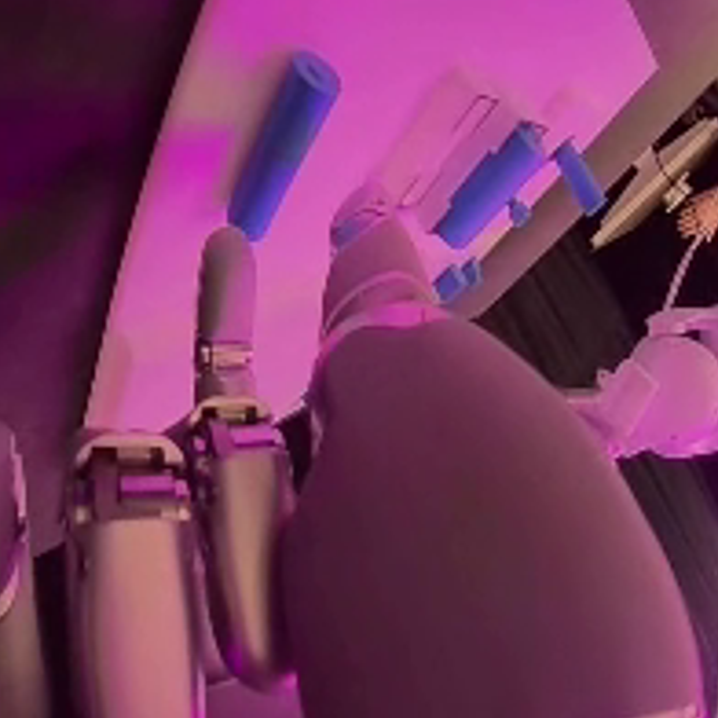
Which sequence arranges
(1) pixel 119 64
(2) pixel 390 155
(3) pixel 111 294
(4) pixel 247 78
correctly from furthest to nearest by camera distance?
(2) pixel 390 155 > (3) pixel 111 294 > (4) pixel 247 78 > (1) pixel 119 64

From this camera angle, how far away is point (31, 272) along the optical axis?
12.0 centimetres

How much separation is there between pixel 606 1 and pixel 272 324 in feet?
0.708

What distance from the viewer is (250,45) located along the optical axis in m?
0.109

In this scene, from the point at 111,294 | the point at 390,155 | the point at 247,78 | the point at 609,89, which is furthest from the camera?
the point at 609,89

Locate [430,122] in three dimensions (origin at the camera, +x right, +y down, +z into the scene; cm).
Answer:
(2.9, -7.5, 18.7)

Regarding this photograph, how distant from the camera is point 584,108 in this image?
29.2 cm

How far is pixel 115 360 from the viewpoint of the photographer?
17.7 cm

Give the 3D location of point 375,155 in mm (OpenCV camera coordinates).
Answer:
(7, -65, 190)

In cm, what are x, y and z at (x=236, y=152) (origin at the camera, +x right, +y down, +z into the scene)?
(-3.5, -4.8, 13.5)

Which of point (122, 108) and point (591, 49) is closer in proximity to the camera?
point (122, 108)

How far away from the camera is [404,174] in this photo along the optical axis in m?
0.201

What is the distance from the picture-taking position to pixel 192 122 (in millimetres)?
115

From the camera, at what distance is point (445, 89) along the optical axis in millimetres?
179

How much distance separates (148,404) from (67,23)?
0.171 meters

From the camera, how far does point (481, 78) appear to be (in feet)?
0.601

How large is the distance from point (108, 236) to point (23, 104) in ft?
0.167

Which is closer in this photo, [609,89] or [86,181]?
[86,181]

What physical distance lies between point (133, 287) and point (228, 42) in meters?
0.076

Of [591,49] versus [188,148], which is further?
[591,49]

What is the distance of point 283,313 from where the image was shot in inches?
9.96

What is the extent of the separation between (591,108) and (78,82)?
326 mm

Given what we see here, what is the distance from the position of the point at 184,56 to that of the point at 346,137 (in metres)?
0.074
